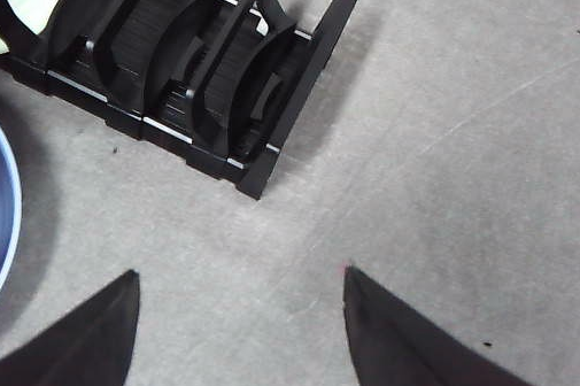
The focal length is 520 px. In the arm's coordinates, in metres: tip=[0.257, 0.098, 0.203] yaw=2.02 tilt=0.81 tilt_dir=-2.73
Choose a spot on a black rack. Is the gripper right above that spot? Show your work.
Black rack: pixel (175, 70)
Spot straight below the gripper: (225, 352)
Gap right in the image ≈ -0.036 m
Gap up in the image ≈ 0.166 m
Image right, in the arm's axes = (cos(yaw), sin(yaw)) = (cos(2.02), sin(2.02)) = (-0.434, 0.901)
Image up, in the arm's axes = (-sin(yaw), cos(yaw)) = (-0.901, -0.434)
Move = gap right × image right + gap up × image up = -0.036 × (-0.434, 0.901) + 0.166 × (-0.901, -0.434) = (-0.134, -0.104) m
Target = tip + move = (0.257, 0.098) + (-0.134, -0.104) = (0.123, -0.006) m
Distance to move = √((-0.134)² + (-0.104)²) = 0.170 m
Lined up (within 0.02 m)? 0.170 ≥ 0.02, so no
